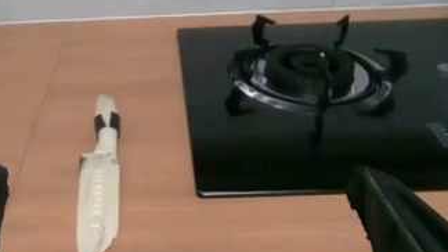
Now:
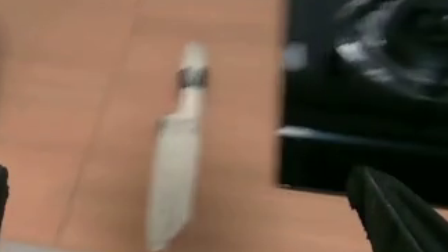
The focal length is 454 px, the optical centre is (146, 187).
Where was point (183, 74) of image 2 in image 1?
[99, 117]
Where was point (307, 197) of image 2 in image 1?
[229, 201]
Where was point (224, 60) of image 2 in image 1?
[132, 109]
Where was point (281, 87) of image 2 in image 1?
[188, 121]
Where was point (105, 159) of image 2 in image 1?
[28, 198]
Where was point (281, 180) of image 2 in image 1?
[202, 192]
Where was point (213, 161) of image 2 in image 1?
[135, 185]
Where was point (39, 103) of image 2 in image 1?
out of view
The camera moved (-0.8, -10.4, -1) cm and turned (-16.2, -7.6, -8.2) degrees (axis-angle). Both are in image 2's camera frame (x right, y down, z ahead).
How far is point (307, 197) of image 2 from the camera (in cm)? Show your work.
Match in image 1: (229, 201)
Lens distortion: small
Without the rotation = (229, 201) rotated by (16.2, 7.6, 8.2) degrees = (303, 86)
Shift in y = 86 - 197 = -111 px
Pixels from centre = 86 - 187 = -101 px
Depth = (focal length × move down - pixels from centre × move ahead) / shift = (454 × (-10.4) - (-101) × (-1)) / (-111) = (-4721.6 - 101) / (-111) = -4822.6 / (-111) = 43.4 cm
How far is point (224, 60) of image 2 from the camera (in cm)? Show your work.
Match in image 1: (132, 109)
Lens distortion: small
Without the rotation = (132, 109) rotated by (16.2, 7.6, 8.2) degrees = (217, -32)
Shift in y = -32 - 60 = -92 px
Pixels from centre = -32 - 187 = -219 px
Depth = (focal length × move down - pixels from centre × move ahead) / shift = (454 × (-10.4) - (-219) × (-1)) / (-92) = (-4721.6 - 219) / (-92) = -4940.6 / (-92) = 53.7 cm
